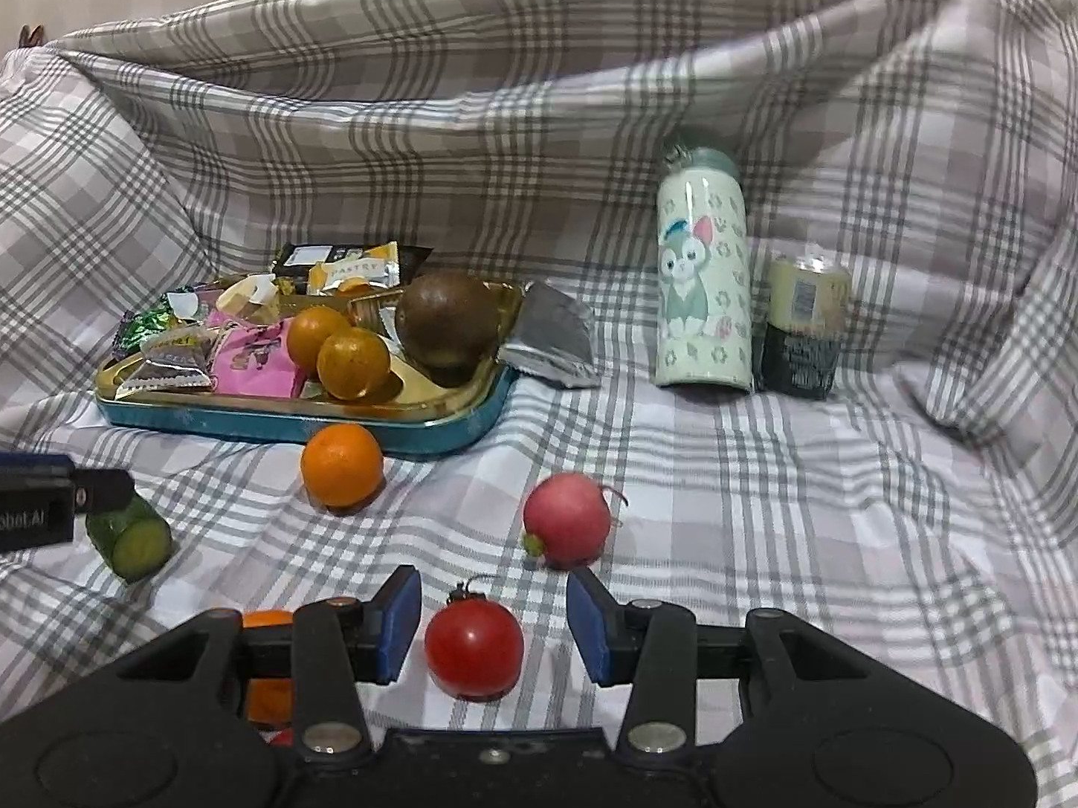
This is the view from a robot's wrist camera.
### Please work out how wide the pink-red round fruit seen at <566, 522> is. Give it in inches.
approx. 1.4 inches

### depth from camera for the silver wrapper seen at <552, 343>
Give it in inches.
approx. 13.6 inches

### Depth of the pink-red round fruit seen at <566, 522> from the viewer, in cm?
approx. 21.7 centimetres

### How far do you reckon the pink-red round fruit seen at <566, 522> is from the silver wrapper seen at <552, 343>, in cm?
approx. 16.0 centimetres

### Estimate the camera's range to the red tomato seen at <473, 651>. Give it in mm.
approx. 172 millimetres

